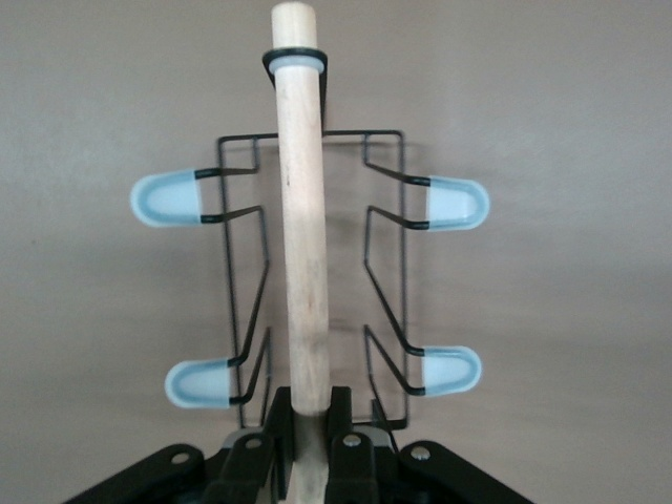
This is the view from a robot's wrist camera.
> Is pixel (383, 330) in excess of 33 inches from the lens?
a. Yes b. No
b
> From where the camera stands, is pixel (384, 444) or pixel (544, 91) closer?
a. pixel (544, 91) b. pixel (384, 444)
b
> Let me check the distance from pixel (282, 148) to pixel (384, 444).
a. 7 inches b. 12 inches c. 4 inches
c
